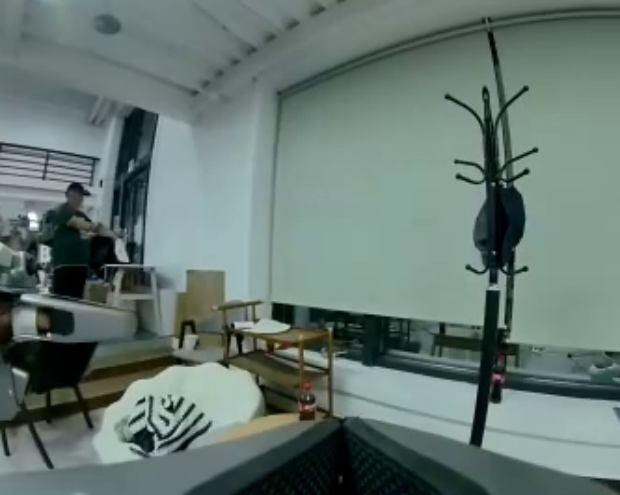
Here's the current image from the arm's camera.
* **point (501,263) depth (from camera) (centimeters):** 80
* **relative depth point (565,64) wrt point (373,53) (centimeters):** -74
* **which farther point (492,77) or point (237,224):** point (237,224)
